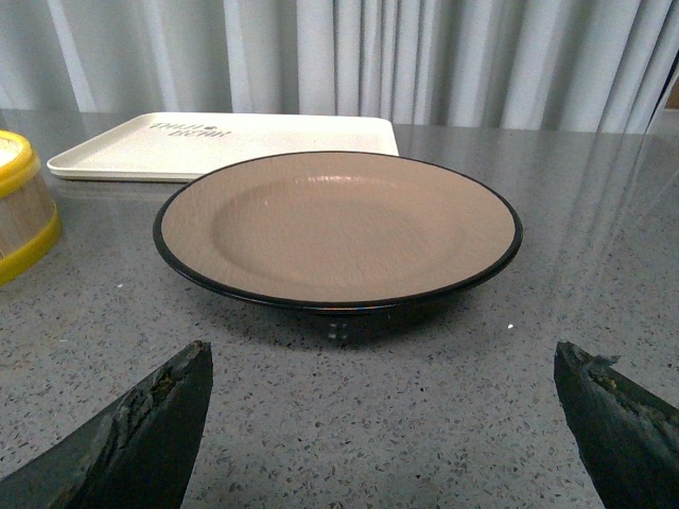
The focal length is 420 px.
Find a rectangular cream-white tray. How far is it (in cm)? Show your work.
Position in the image: (163, 147)
Edge pixels: (75, 146), (396, 146)
Size in the image = 396 - 75 = 321 px
Actual size ≈ 38.8 cm
Distance from the camera = focal length * actual size / size in the image = 420 * 38.8 / 321 = 50.8 cm
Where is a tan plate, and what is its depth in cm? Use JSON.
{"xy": [326, 232], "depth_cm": 30.1}
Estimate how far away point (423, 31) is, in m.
0.610
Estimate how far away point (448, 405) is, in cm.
19.6
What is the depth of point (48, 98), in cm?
73.8
